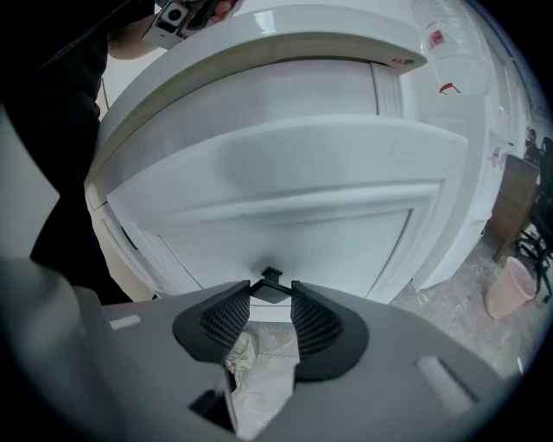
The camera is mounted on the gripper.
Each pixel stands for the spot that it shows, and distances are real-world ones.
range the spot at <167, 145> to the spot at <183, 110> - 5.1 cm
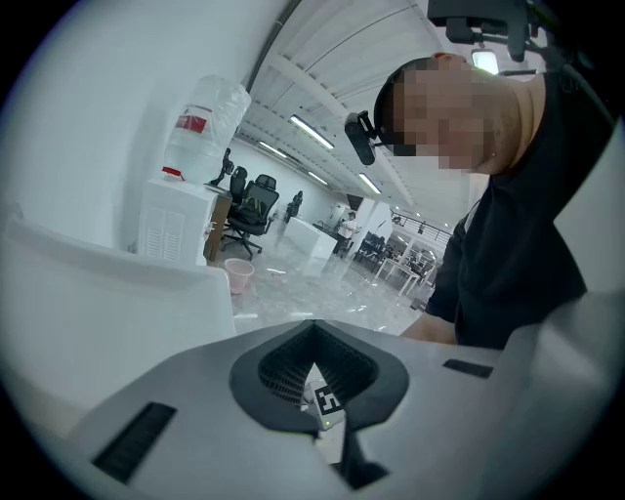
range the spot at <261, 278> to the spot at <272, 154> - 524.5 cm
